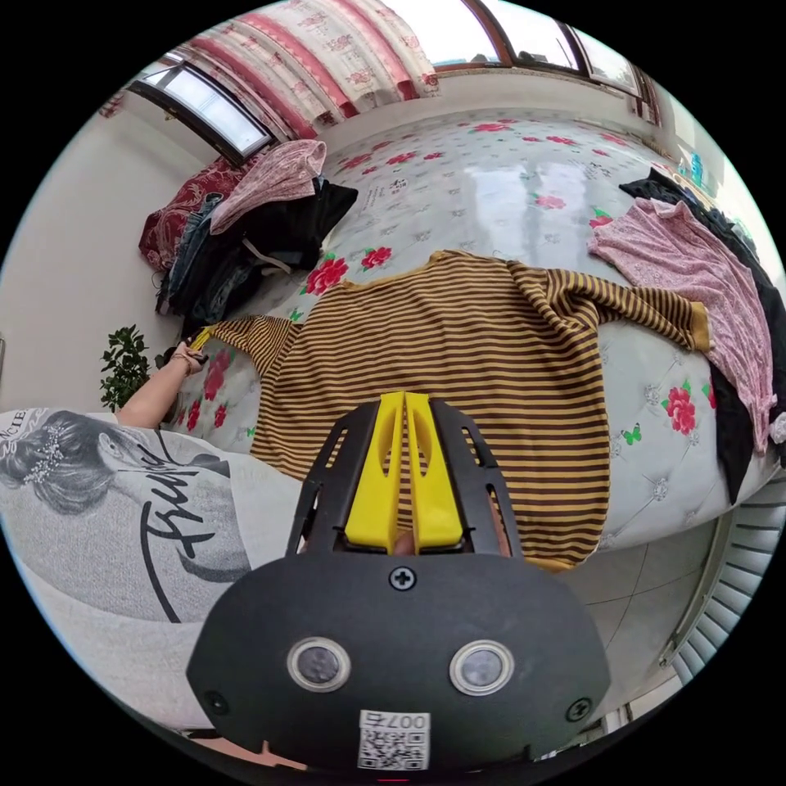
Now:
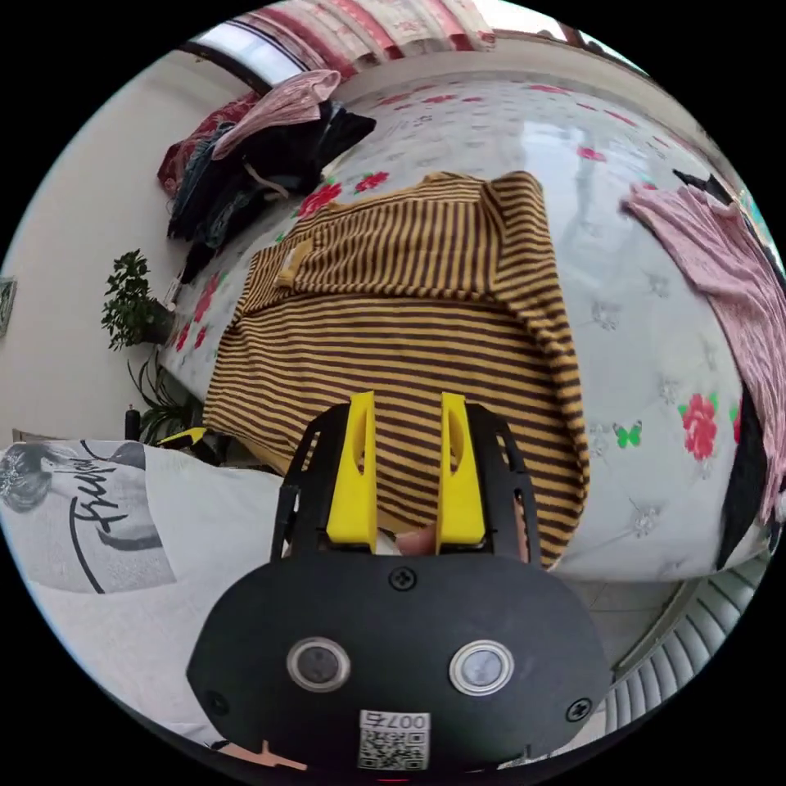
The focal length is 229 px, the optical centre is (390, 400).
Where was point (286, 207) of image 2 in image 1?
[288, 282]
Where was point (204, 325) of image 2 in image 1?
[221, 403]
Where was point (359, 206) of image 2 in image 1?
[377, 286]
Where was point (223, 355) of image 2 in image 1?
[261, 435]
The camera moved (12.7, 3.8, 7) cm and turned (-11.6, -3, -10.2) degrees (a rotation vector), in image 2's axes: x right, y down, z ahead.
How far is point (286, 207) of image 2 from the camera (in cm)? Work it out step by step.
In image 1: (288, 282)
Lens distortion: too large to triangulate
Depth by eye ≈ 61.0 cm
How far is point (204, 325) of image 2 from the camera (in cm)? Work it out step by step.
In image 1: (221, 403)
Lens distortion: too large to triangulate
Depth by eye ≈ 68.6 cm
